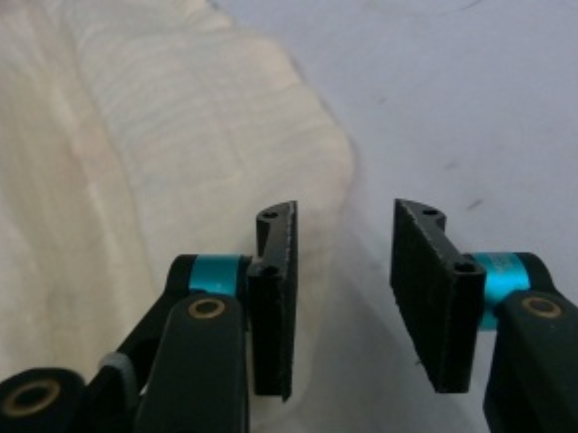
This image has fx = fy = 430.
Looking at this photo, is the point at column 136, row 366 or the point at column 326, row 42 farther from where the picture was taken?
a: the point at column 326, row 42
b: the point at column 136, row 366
a

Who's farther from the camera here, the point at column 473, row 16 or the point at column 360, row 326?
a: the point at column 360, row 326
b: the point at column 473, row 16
b

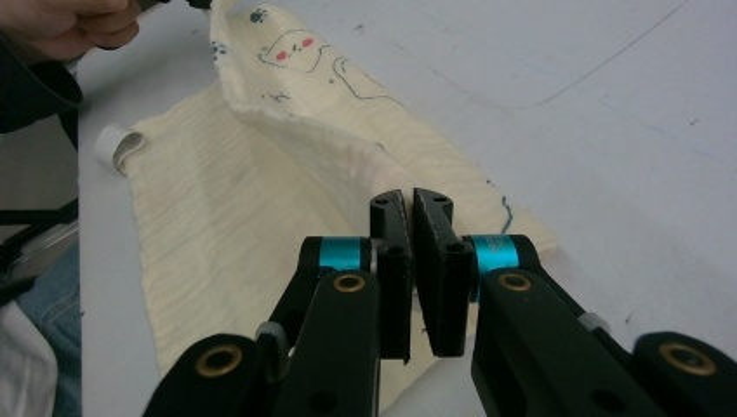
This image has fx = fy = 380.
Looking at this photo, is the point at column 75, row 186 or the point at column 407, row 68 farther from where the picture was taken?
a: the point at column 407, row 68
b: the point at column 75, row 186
b

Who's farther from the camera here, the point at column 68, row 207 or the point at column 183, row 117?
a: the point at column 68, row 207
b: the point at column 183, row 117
a

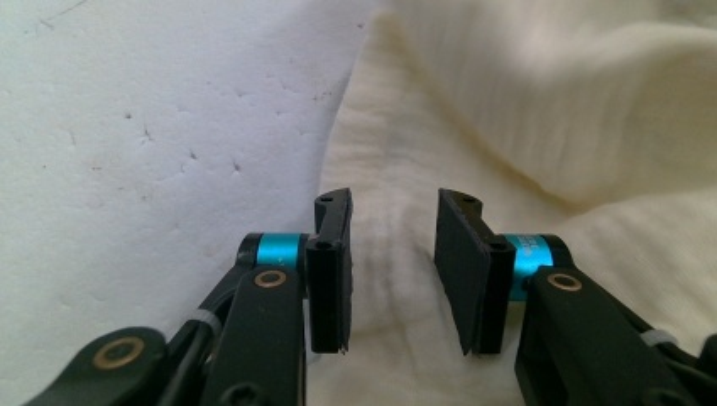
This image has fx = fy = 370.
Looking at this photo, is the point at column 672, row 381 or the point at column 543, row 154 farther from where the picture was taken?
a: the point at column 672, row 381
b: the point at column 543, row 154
b

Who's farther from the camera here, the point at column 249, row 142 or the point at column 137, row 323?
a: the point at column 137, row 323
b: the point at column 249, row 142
b

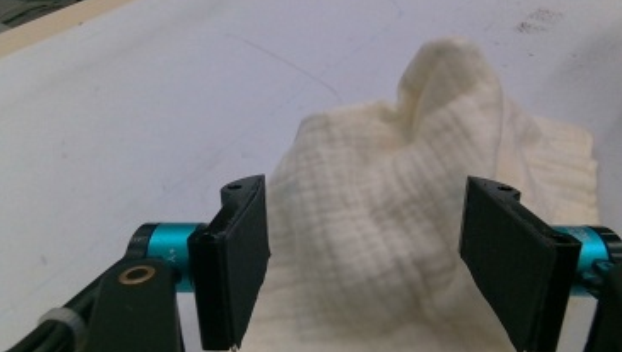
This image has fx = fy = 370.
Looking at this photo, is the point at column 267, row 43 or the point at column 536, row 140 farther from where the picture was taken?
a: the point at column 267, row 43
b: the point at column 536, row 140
a

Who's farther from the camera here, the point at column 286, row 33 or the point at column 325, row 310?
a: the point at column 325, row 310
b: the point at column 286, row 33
b

